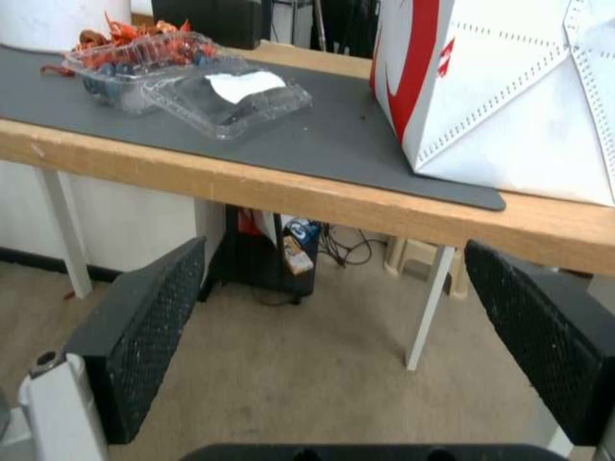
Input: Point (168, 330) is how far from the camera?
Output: 3.7 in
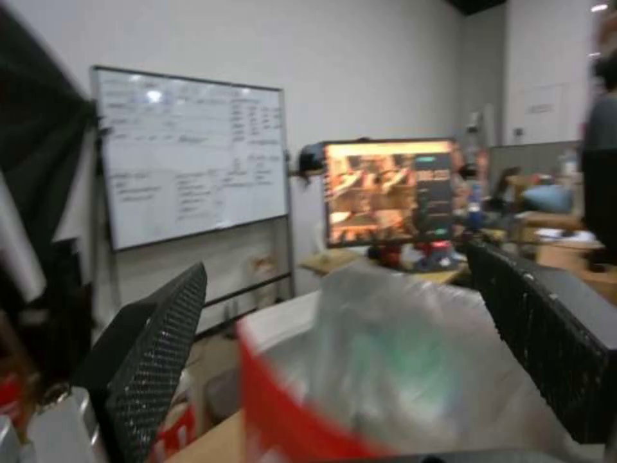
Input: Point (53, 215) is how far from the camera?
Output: 35.6 in
